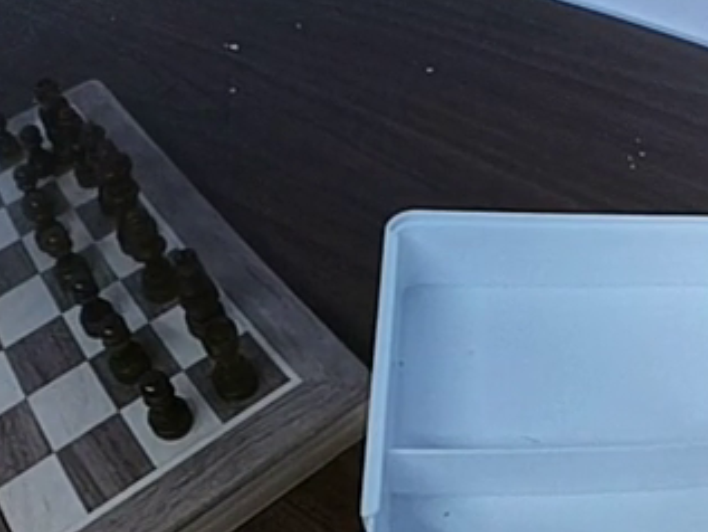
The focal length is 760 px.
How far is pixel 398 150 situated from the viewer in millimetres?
405

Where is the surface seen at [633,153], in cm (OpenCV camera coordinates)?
(15.1, -6.2, 39.0)

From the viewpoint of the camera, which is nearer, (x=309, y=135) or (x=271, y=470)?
(x=271, y=470)

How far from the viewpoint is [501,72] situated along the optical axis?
0.453 meters

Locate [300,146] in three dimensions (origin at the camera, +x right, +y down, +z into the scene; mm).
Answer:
(-30, -65, 415)

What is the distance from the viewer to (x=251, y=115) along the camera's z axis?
442 millimetres

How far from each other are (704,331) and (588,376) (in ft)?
0.192

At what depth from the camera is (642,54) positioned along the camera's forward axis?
1.506 ft

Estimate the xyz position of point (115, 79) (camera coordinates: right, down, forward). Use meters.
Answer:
(-0.165, -0.123, 0.489)

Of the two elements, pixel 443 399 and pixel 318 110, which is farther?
pixel 318 110

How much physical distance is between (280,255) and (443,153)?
0.108 metres

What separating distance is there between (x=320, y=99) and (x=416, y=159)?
84 mm

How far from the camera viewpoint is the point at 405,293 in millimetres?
326

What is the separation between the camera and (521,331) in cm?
30.9

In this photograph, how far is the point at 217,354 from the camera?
27.3 centimetres

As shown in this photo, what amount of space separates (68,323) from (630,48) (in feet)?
1.261

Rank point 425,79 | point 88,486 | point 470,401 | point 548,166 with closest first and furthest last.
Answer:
point 88,486, point 470,401, point 548,166, point 425,79

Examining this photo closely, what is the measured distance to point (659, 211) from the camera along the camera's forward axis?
35.5 cm

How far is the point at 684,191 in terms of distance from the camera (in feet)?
1.197

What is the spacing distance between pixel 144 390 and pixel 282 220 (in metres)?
0.137

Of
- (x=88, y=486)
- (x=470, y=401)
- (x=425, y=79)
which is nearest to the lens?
(x=88, y=486)

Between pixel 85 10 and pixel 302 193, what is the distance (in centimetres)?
31.7
